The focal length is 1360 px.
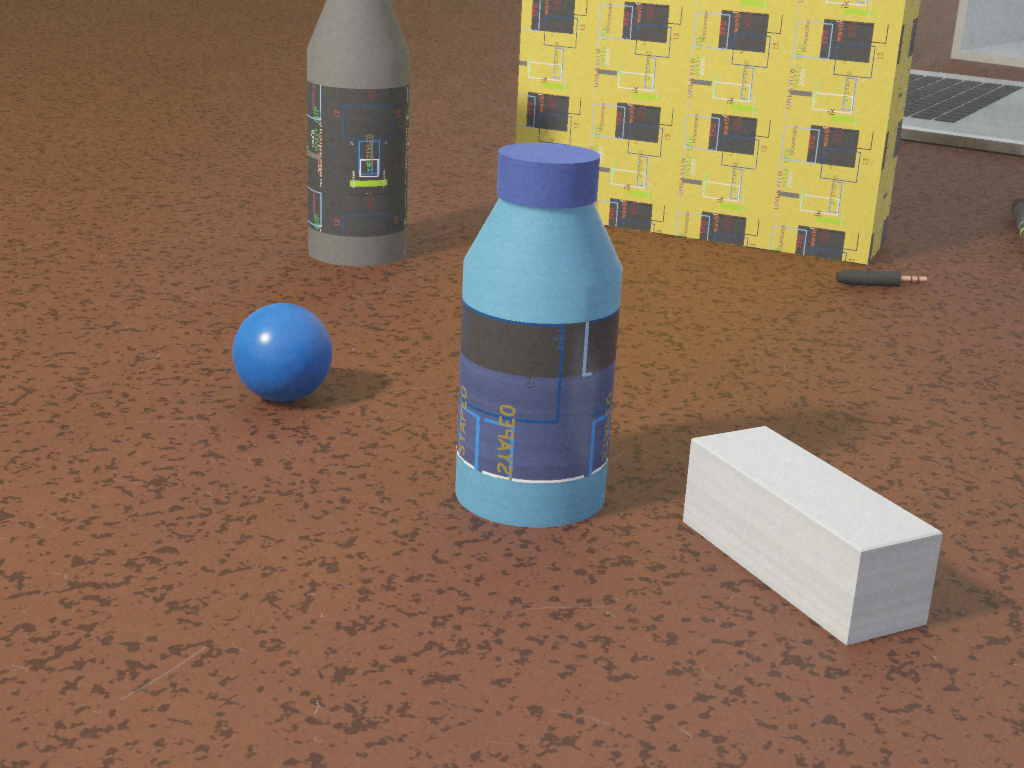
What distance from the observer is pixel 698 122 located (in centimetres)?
73.3

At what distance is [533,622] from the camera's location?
36.5 cm

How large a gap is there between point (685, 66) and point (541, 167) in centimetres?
36.5

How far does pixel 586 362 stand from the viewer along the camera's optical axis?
1.322ft

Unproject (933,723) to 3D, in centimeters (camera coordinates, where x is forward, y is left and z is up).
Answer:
(33.0, -10.2, -8.2)

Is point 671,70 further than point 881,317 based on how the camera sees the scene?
Yes

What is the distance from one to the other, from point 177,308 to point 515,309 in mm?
254

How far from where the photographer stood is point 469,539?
408mm

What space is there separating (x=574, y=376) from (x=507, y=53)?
3.648ft

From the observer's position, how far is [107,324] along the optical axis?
57.5cm

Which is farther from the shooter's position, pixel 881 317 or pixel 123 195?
pixel 123 195

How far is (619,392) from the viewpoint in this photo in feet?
1.74

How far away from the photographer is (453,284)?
2.143ft

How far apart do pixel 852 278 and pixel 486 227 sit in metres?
0.33

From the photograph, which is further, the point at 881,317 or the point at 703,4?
the point at 703,4

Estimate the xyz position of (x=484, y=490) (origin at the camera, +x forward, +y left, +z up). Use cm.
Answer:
(41.9, 0.8, -3.3)

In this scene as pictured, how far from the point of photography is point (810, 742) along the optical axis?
320 mm
